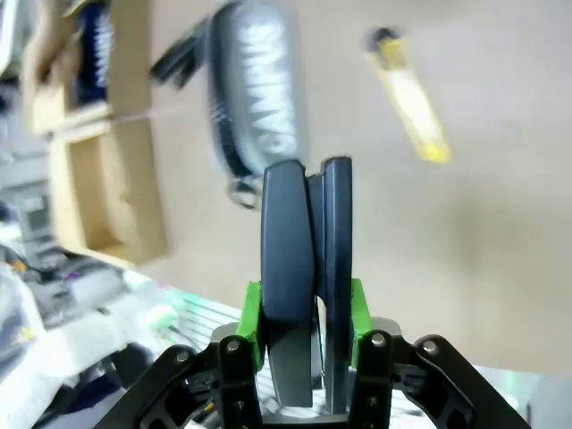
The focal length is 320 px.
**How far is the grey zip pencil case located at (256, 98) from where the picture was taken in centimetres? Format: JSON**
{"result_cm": 34.0}

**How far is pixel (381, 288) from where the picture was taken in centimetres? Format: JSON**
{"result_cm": 37.4}

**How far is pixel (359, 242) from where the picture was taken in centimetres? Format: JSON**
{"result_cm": 37.3}

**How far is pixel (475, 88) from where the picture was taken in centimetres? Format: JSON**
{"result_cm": 26.5}

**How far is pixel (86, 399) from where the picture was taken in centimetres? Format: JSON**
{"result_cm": 218.2}

